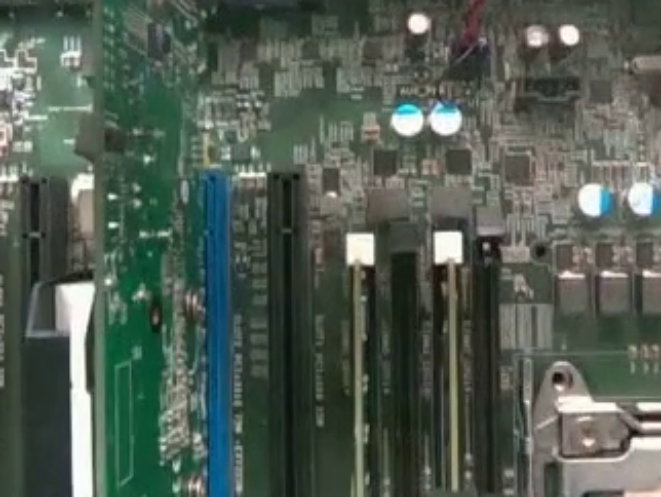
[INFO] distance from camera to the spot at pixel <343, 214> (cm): 20.7
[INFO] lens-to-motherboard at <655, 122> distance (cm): 19.9
